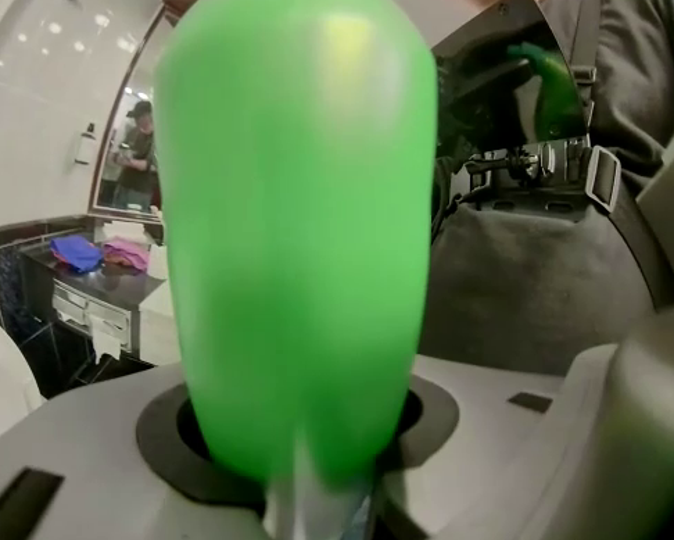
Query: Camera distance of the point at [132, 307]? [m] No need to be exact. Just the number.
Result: 0.41
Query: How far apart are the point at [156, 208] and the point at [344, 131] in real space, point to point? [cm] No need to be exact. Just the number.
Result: 117
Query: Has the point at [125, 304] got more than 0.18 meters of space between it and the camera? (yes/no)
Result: yes
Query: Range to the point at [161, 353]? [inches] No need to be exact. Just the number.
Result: 19
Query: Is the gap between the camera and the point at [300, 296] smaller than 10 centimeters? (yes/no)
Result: yes
